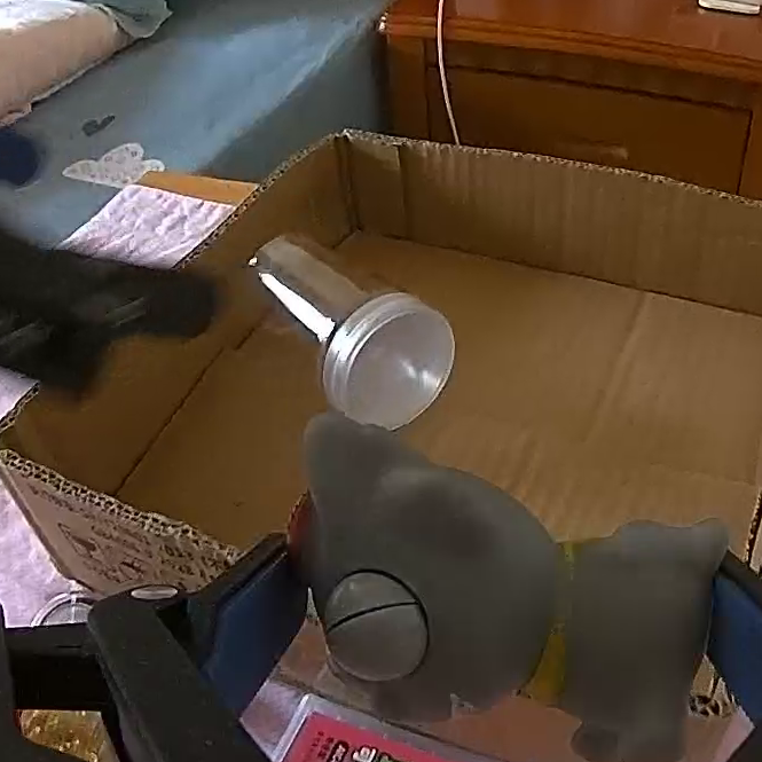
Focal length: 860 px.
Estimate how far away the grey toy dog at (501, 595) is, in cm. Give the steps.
Physical size ≈ 6.0 cm
Endpoints: (296, 551), (706, 639)
Size in pixels = √((706 - 296)² + (639 - 551)²) = 419 px
Depth = focal length × physical size / size in pixels = 860 × 6.0 / 419 = 12.3 cm
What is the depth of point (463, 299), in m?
0.412
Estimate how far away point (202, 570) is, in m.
0.233
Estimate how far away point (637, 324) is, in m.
0.397
